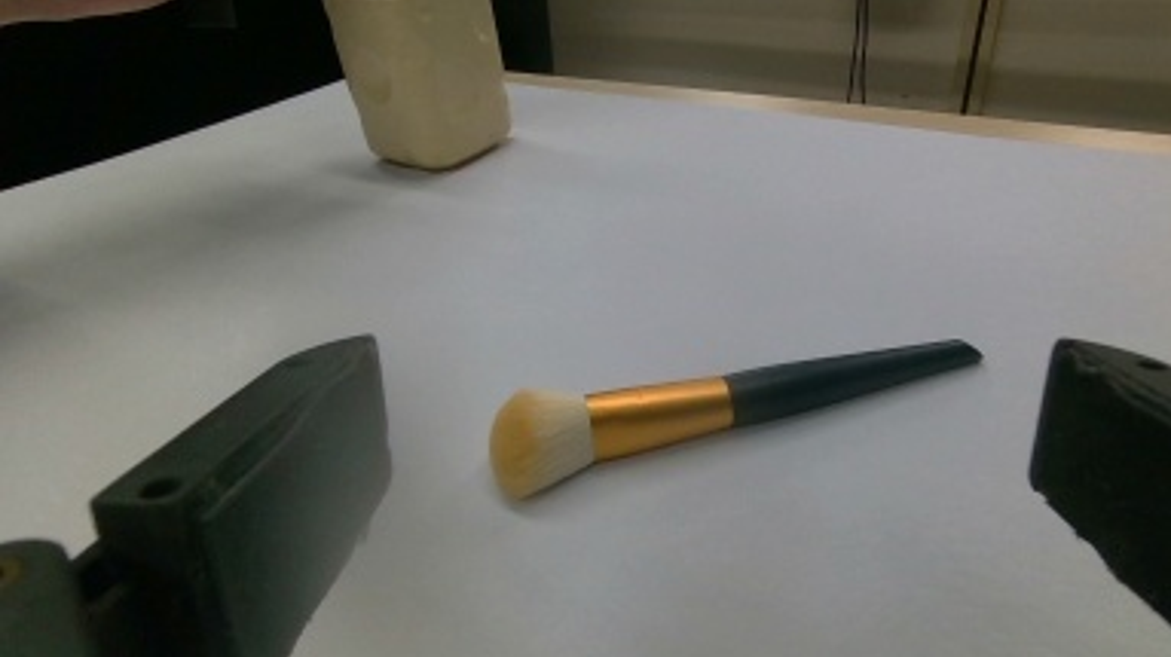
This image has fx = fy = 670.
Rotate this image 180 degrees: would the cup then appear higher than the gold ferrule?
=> no
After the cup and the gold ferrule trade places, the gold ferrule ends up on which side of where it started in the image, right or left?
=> left
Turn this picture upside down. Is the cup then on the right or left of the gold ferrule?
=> right
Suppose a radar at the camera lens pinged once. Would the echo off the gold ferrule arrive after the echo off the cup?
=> no
